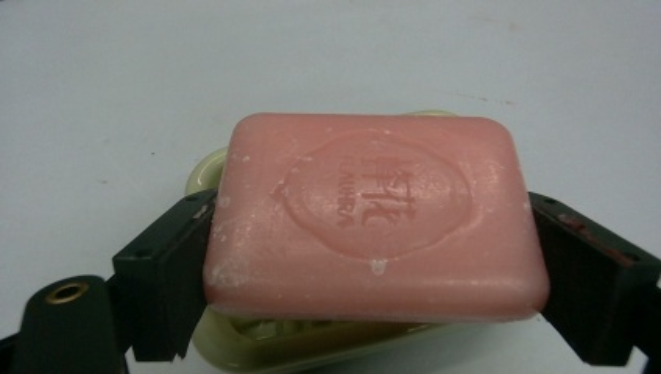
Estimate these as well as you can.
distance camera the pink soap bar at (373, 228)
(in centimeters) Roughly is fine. Looks like 7 cm.
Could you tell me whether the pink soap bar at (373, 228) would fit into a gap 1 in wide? no
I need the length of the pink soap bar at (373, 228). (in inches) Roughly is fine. Best guess, 3 in.
